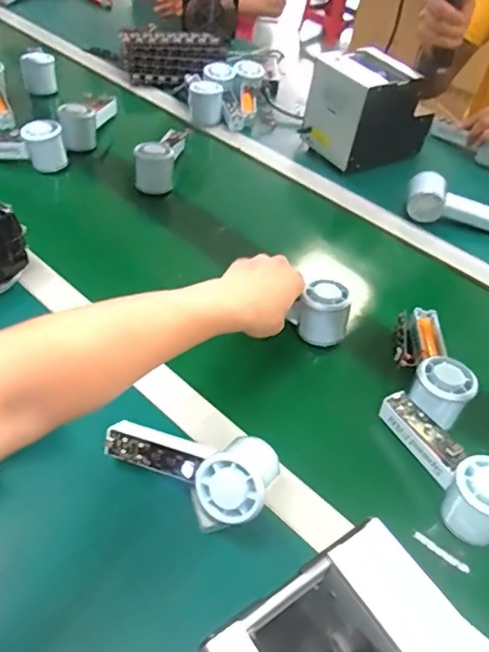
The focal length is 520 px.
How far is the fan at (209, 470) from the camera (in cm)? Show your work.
Opposite edges: (103, 450), (280, 472)
True size ≈ 15.4 cm
Size in the image = √((280 − 103)² + (472 − 450)²) = 178 px
Distance = focal length × true size ÷ size in the image = 520 × 15.4 ÷ 178 = 45.0 cm
